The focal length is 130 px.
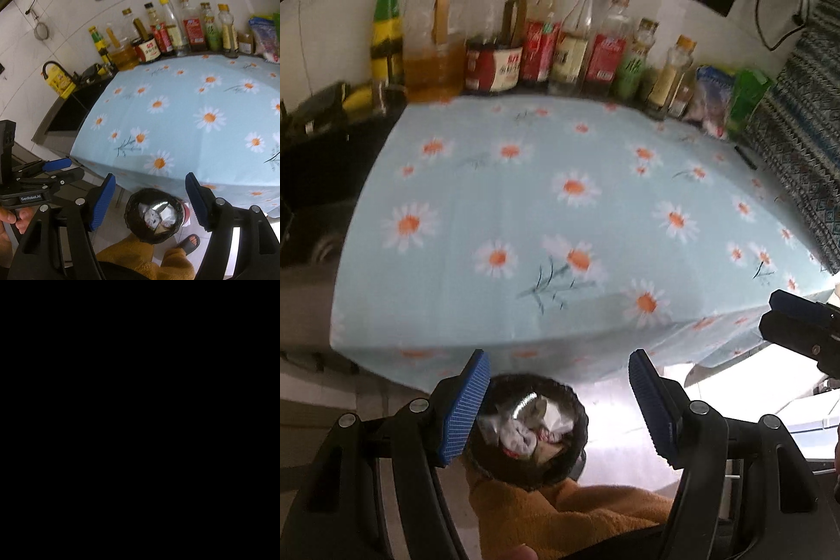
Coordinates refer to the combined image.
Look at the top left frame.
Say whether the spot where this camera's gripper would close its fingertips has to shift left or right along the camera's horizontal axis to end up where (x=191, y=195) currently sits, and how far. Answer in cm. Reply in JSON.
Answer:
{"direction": "right", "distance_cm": 3.2}

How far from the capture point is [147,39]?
0.39 m

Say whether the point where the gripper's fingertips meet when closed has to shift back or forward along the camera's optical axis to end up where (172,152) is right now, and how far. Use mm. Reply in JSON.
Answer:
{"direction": "forward", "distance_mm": 102}

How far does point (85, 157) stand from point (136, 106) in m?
0.19

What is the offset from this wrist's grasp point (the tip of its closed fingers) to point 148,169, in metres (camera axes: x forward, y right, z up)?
(0.106, 0.005, -0.014)

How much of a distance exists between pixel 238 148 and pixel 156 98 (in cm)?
23.0

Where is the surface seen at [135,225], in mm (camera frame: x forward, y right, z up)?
(510, -26, -385)

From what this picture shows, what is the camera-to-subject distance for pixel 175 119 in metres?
0.27

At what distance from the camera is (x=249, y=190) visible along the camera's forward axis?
0.15m

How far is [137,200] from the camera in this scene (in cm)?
56.5

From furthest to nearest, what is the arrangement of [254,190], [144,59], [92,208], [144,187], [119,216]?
1. [119,216]
2. [144,187]
3. [144,59]
4. [254,190]
5. [92,208]

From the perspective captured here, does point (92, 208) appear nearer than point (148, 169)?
Yes

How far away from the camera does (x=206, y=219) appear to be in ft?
0.21

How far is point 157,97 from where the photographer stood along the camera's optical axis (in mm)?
328

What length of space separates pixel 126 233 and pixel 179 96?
1.15 meters

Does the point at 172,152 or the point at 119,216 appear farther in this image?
the point at 119,216

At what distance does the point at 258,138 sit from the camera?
0.535ft

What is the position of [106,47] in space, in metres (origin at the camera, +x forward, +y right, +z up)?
(0.463, -0.151, 0.404)

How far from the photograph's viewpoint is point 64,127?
623 millimetres

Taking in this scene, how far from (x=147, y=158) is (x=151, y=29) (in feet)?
1.54

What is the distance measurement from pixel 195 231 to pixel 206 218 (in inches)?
39.39

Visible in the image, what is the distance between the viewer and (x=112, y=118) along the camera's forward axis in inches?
14.32

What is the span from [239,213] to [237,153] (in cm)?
15.0

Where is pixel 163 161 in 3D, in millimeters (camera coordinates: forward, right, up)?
(228, 41, -39)

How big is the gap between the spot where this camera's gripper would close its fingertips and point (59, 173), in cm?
12.1

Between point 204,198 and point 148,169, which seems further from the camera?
point 148,169

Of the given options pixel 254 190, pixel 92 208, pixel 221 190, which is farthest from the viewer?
pixel 221 190
